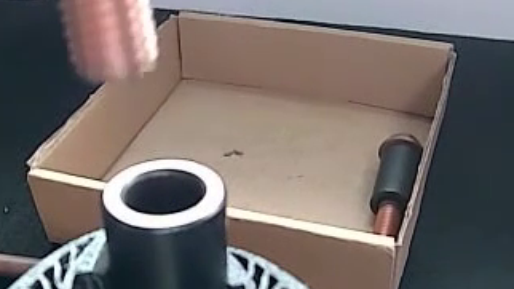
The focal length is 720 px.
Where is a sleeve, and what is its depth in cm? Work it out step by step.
Position in the image: (165, 246)
Endpoints: (105, 284), (228, 279)
Apparent size = √((228 - 105)² + (284 - 279)²) = 123 px
True size ≈ 2.0 cm
Distance = focal length · true size / apparent size = 720 · 2.0 / 123 = 11.7 cm
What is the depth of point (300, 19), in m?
0.503
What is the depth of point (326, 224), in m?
0.329
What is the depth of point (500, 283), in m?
0.294
